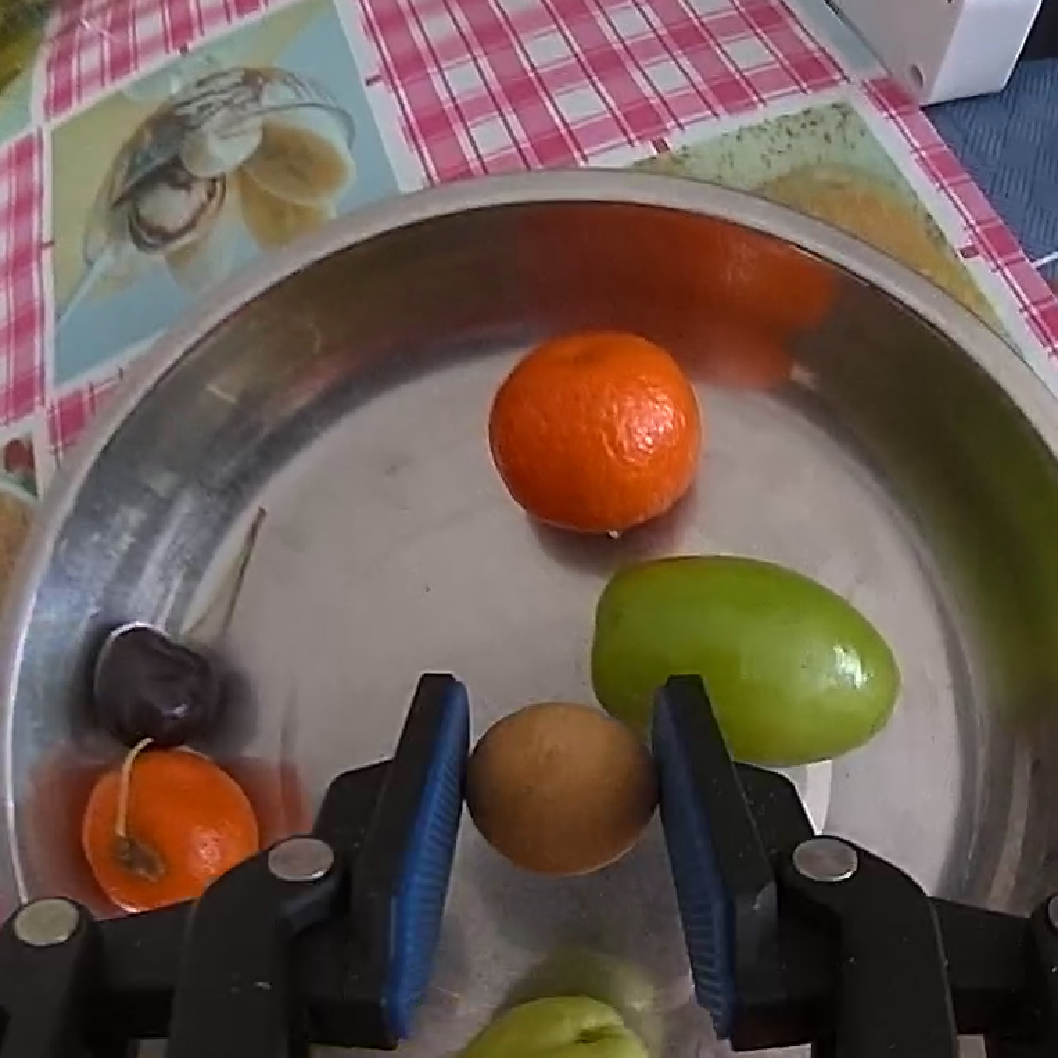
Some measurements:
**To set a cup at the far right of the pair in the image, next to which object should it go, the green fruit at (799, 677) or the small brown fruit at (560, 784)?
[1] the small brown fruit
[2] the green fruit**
[2]

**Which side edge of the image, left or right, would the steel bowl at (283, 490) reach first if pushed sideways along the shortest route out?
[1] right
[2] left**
[2]

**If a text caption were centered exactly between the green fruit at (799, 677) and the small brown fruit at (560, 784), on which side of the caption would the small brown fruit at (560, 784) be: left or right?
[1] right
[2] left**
[2]

